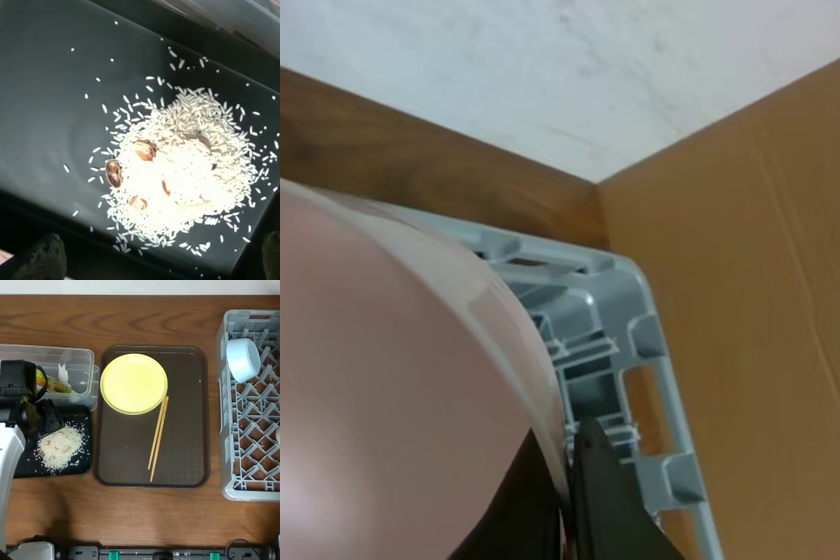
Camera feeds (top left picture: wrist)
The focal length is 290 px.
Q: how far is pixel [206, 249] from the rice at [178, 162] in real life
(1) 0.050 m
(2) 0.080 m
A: (2) 0.080 m
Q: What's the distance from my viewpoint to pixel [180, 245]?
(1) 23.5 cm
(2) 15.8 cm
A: (1) 23.5 cm
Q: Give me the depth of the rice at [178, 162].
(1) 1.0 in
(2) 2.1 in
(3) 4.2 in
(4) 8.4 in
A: (4) 8.4 in
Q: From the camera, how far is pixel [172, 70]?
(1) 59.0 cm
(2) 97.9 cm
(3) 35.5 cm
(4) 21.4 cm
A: (4) 21.4 cm
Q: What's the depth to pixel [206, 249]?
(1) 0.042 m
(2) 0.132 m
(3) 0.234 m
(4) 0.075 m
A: (3) 0.234 m
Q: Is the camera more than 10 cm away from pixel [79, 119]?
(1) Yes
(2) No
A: (1) Yes
